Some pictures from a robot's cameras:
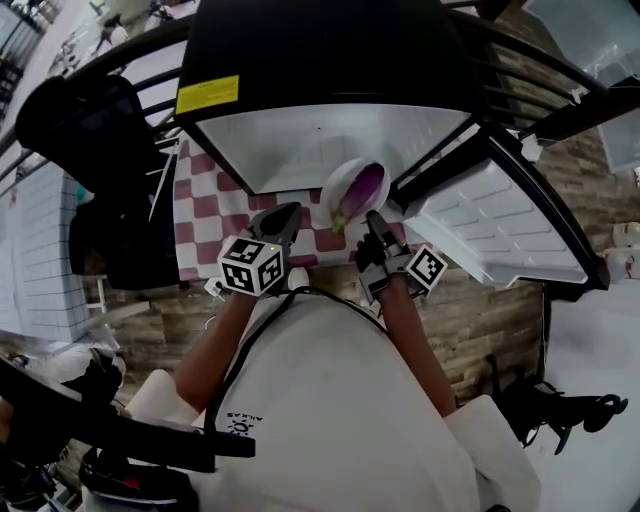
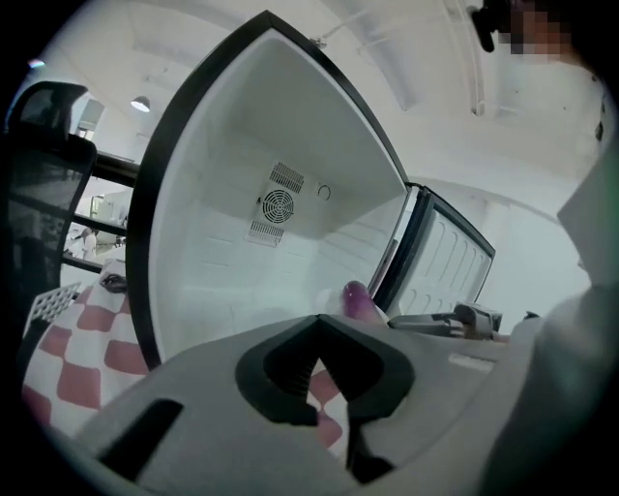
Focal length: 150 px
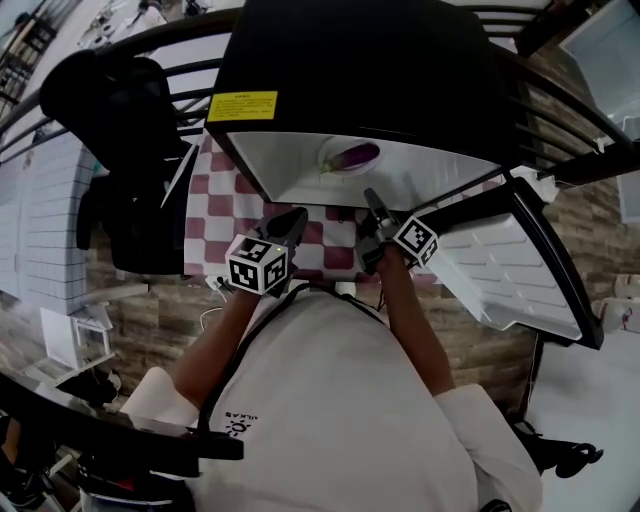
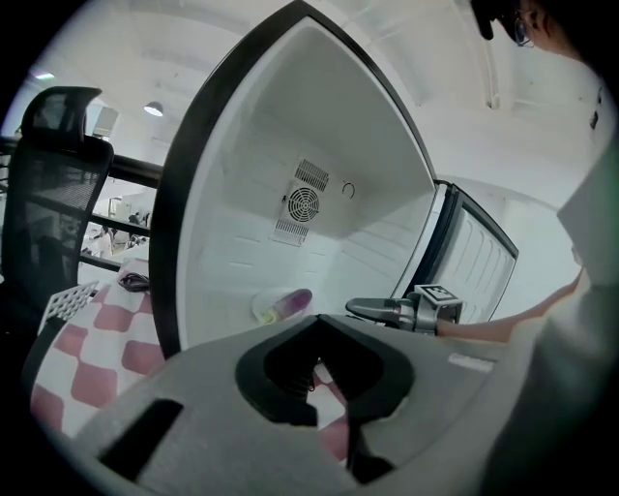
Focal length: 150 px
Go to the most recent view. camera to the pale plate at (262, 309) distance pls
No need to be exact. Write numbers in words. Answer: Thirty-two centimetres.
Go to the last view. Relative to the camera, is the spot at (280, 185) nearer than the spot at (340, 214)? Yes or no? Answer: Yes.
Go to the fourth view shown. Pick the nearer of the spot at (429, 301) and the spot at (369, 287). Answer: The spot at (429, 301).
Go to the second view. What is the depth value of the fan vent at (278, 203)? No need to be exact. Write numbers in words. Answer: Thirty-five centimetres.
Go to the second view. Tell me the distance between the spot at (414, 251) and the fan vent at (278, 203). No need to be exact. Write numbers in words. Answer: Thirty-five centimetres.
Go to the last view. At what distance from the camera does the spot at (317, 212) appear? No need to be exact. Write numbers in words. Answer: Thirty-eight centimetres.
